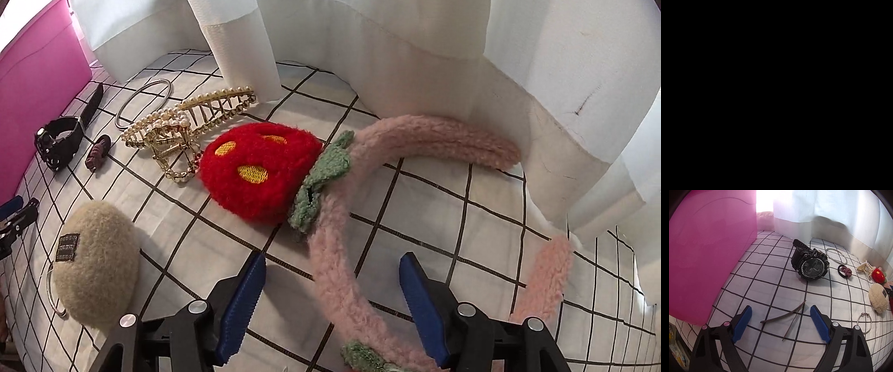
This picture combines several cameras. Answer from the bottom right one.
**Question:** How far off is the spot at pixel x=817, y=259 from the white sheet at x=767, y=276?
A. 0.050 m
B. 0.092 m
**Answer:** B. 0.092 m

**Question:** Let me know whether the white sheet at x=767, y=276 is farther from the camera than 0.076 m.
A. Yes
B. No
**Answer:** A. Yes

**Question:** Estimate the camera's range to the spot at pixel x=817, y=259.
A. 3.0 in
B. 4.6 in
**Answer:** B. 4.6 in

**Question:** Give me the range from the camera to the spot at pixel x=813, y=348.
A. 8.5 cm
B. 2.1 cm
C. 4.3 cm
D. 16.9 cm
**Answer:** A. 8.5 cm

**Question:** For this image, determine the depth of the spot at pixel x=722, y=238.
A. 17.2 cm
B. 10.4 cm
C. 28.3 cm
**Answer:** B. 10.4 cm

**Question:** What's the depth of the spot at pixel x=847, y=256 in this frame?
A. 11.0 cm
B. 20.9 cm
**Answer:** B. 20.9 cm

